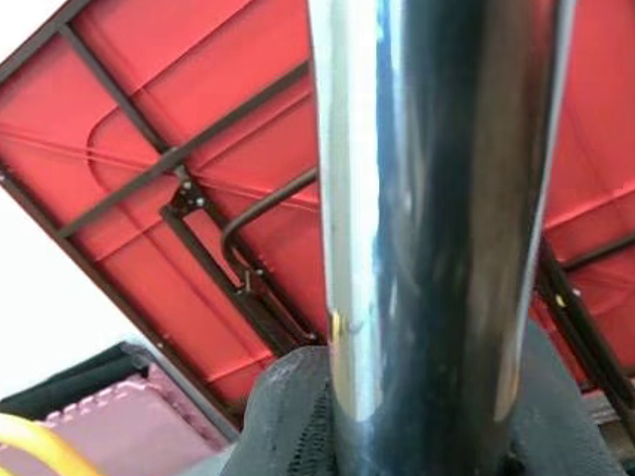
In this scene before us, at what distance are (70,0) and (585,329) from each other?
32.03 inches

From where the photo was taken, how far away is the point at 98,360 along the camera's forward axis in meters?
1.186

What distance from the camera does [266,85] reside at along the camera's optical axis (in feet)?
2.621

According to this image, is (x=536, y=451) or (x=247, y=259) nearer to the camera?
(x=536, y=451)

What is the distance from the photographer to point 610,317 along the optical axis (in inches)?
33.74

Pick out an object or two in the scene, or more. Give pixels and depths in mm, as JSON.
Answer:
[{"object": "handle", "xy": [433, 201], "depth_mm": 57}]

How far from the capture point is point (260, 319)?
905 millimetres

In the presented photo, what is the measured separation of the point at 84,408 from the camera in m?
1.178

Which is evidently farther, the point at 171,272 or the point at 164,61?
the point at 171,272

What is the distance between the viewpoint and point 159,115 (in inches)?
33.63

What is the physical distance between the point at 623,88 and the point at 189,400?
0.921 m

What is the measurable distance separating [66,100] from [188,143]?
0.602 feet

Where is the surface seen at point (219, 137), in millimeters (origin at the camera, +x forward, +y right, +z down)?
(850, -136, -139)

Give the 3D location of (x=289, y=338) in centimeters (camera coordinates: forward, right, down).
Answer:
(93.3, -4.3, 15.5)

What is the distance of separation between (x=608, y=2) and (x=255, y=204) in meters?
0.497

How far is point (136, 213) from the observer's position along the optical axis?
3.105 feet

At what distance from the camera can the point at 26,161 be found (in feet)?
3.065
